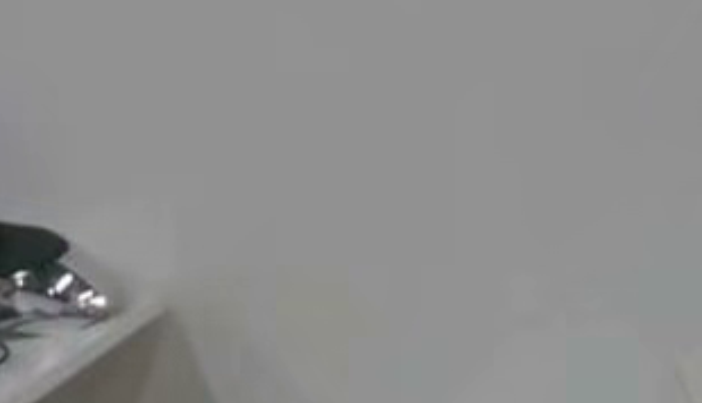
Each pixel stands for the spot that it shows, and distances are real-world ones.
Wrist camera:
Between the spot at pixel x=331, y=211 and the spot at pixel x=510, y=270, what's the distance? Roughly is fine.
The real-world distance between the spot at pixel x=331, y=211 and the spot at pixel x=510, y=270 is approximately 19cm.

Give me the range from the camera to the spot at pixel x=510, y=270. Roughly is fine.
The estimated depth of the spot at pixel x=510, y=270 from the camera is 72cm.

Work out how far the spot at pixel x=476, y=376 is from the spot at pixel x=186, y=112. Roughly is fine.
distance from the spot at pixel x=476, y=376 to the spot at pixel x=186, y=112 is roughly 40cm

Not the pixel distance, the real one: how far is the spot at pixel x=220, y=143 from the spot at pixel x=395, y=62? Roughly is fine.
The distance of the spot at pixel x=220, y=143 from the spot at pixel x=395, y=62 is about 19cm.

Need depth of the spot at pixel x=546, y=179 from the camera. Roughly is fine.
The camera sees the spot at pixel x=546, y=179 at a depth of 71cm.

